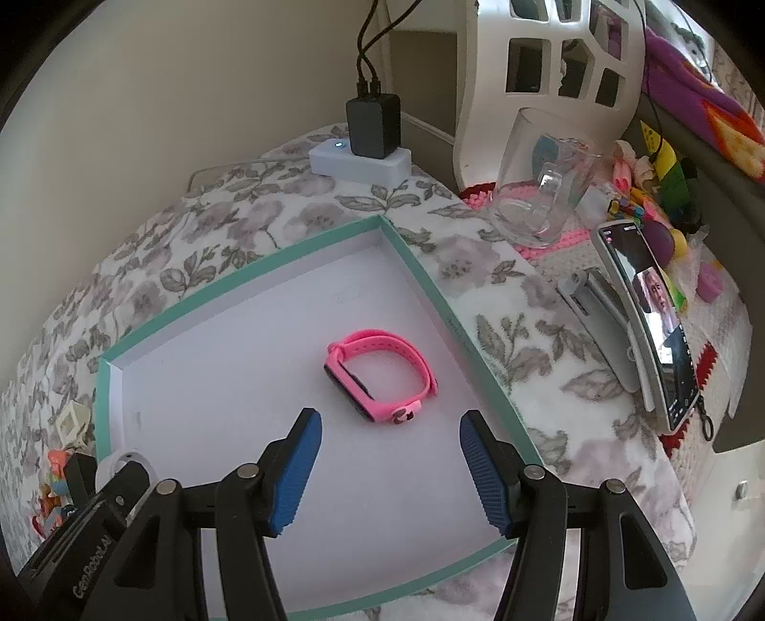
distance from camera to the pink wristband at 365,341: 17.9 cm
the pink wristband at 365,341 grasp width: 6.2 cm
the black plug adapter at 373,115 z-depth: 21.8 cm
